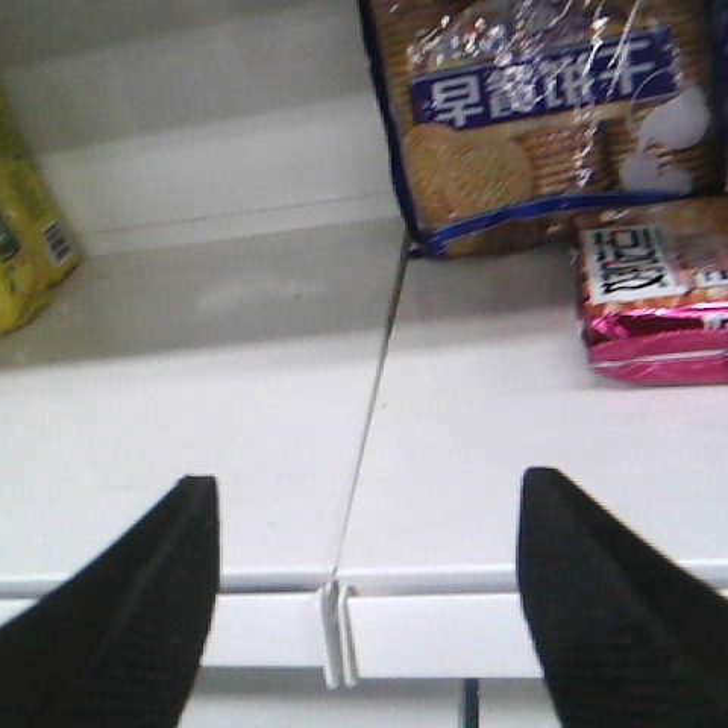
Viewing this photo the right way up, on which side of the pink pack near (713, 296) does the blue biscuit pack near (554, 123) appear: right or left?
left
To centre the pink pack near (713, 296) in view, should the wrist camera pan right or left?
right
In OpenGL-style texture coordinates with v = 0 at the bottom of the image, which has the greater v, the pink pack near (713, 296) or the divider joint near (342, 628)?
the pink pack
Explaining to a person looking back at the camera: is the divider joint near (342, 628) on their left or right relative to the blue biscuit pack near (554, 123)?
right
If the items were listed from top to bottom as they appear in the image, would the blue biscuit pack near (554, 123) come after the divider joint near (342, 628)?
no
